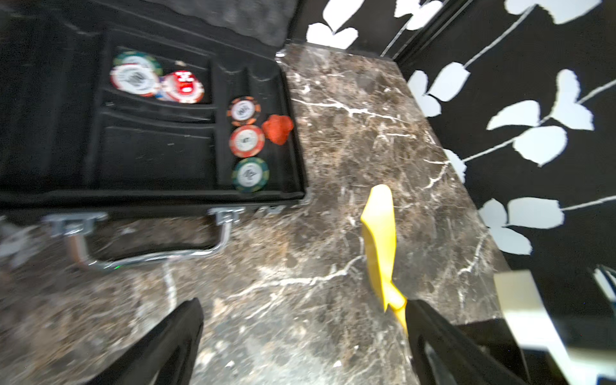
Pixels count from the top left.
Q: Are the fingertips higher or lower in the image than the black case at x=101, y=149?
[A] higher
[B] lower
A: B
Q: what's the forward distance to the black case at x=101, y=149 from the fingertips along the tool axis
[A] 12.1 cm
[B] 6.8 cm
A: A
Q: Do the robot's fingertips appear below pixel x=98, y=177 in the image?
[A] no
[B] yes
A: B
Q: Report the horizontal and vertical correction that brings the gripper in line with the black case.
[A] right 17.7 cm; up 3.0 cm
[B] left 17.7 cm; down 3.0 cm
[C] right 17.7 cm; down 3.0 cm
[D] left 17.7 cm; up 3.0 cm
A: D
